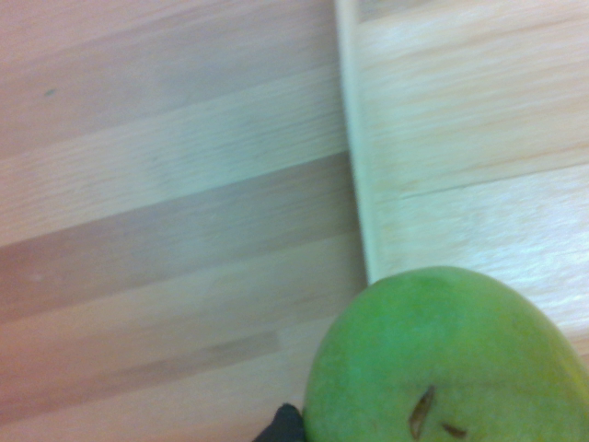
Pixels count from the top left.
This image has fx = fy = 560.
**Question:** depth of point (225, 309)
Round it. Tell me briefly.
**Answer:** Estimated at 32 cm.

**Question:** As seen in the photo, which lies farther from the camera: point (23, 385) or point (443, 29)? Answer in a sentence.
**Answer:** That's point (23, 385).

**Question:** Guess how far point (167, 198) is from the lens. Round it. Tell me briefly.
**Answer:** 31 cm.

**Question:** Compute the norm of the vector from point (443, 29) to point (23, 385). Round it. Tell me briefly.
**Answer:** 31 cm or so.

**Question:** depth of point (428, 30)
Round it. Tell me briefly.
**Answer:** Roughly 28 cm.

